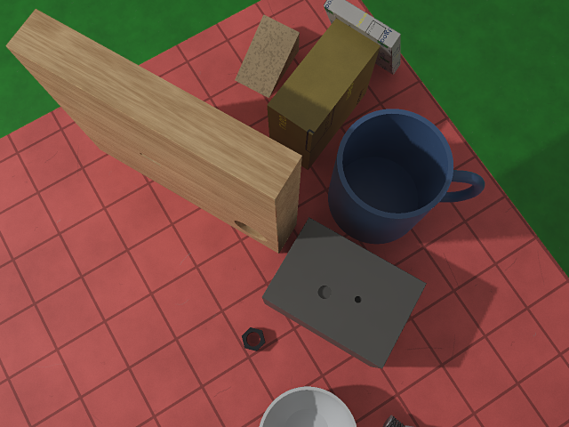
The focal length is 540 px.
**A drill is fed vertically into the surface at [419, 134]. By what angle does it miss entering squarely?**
90°

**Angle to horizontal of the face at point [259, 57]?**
29°

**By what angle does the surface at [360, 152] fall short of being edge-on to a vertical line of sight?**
0°

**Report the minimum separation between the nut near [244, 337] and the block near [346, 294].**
0.9in

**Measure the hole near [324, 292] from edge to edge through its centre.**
0.4in

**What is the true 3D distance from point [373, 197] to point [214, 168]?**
8.8in

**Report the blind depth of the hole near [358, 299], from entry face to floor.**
0.3in

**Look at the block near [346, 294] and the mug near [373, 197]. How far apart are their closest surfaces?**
0.7in

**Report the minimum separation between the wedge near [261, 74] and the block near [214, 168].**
4.0in

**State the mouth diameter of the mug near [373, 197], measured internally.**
3.3in

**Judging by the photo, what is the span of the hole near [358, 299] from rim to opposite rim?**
0.2in

